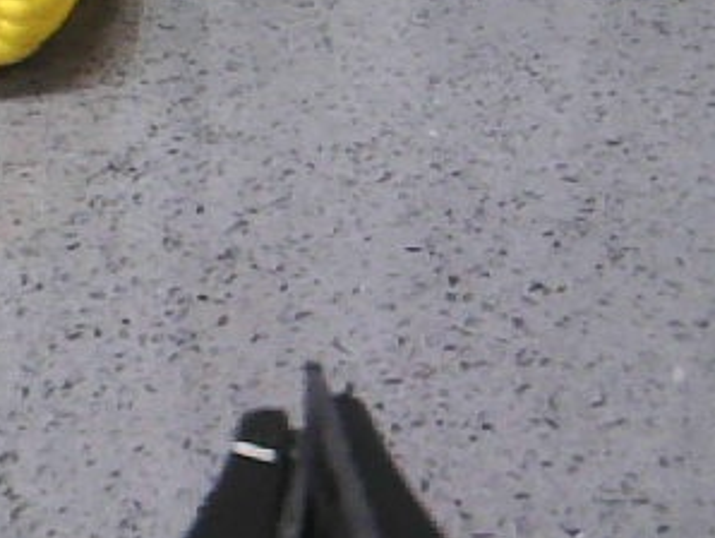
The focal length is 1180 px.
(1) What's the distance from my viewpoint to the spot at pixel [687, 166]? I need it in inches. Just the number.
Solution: 9.9
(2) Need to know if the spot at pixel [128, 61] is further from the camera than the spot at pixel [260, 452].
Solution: Yes
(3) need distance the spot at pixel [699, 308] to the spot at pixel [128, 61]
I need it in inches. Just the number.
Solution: 5.5
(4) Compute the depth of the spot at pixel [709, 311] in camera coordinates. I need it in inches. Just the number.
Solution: 8.5
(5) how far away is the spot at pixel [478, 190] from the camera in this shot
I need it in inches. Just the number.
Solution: 9.4
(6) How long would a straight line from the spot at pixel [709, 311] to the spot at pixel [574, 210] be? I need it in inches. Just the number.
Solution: 1.3
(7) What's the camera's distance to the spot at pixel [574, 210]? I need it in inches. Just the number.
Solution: 9.3
